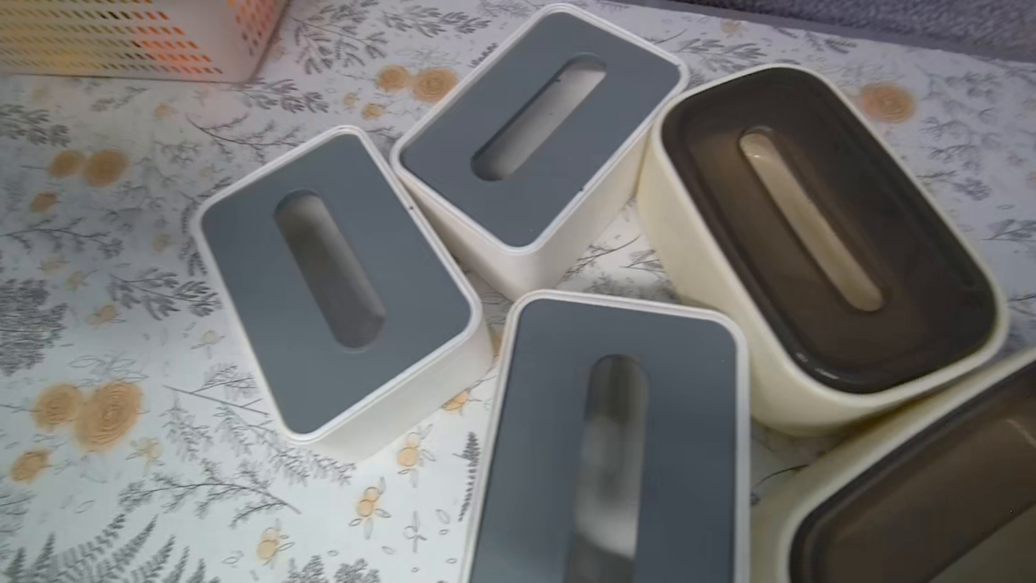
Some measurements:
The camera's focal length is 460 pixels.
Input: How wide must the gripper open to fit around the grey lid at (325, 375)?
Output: Roughly 11.4cm.
